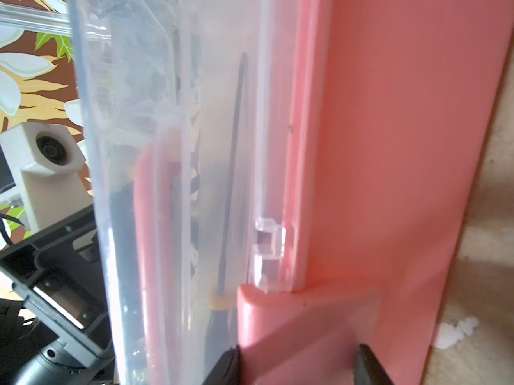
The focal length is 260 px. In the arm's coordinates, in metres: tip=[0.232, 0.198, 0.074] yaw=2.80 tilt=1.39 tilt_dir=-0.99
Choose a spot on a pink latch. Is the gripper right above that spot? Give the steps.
Pink latch: pixel (304, 329)
Spot straight below the gripper: (403, 355)
Gap right in the image ≈ 0.016 m (measured in the arm's xy plane; from this camera angle, the point appears left of the landing spot)
Gap up in the image ≈ 0.014 m
Image right, in the arm's axes = (cos(yaw), sin(yaw)) = (cos(2.80), sin(2.80)) = (-0.942, 0.335)
Image up, in the arm's axes = (-sin(yaw), cos(yaw)) = (-0.335, -0.942)
Move = gap right · image right + gap up · image up = 0.016 · (-0.942, 0.335) + 0.014 · (-0.335, -0.942) = (-0.020, -0.008) m
Goal = tip + move = (0.232, 0.198) + (-0.020, -0.008) = (0.212, 0.190) m
Length of the move = √((-0.020)² + (-0.008)²) = 0.022 m
Lined up (within 0.02 m)? 0.022 ≥ 0.02, so no
